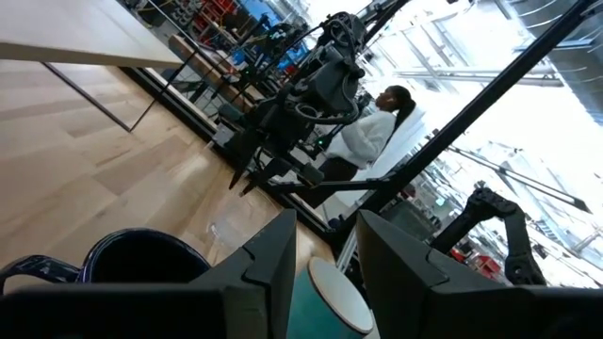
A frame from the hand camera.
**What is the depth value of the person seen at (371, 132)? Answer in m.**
2.228

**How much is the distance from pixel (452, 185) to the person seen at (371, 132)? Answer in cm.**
266.5

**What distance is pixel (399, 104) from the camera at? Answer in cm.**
228.8

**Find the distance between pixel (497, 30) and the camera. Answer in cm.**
322.5

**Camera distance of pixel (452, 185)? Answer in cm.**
429.5

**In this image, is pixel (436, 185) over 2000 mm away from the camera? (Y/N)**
Y

